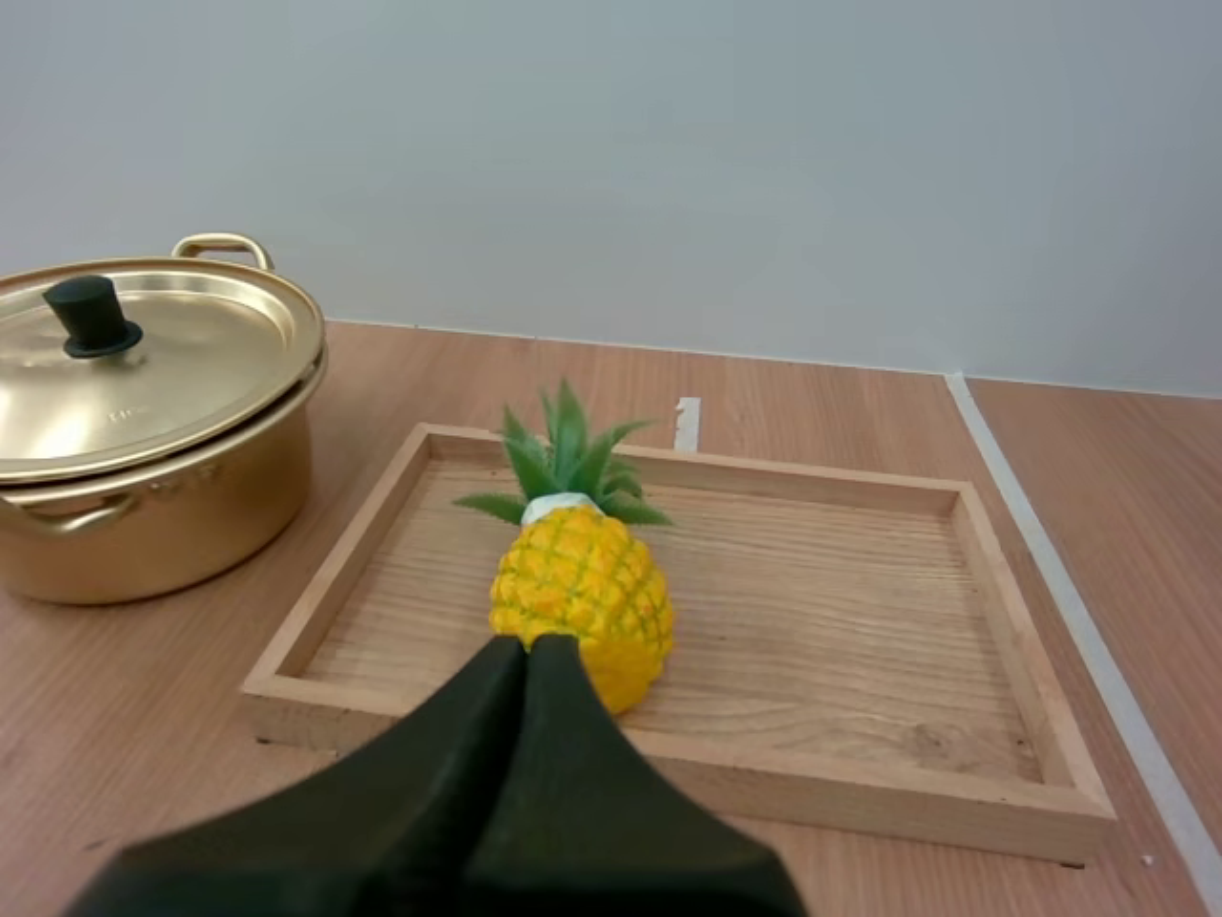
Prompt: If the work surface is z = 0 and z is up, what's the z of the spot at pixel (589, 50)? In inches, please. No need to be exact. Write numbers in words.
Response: Seven inches.

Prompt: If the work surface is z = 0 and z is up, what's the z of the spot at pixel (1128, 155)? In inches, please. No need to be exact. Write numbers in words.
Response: Five inches.

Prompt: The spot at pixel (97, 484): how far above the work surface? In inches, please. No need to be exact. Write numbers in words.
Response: Three inches.

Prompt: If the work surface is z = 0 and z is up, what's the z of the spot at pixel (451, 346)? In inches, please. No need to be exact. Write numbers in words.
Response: Zero inches.

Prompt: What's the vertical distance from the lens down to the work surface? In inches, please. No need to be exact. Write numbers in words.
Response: Nine inches.

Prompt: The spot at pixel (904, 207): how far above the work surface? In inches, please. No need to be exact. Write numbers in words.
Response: Four inches.

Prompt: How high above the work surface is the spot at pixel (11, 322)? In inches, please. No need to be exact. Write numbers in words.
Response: Three inches.

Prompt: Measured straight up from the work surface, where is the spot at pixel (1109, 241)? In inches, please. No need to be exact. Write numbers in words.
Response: Four inches.

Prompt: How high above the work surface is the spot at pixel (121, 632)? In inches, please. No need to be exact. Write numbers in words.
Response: Zero inches.

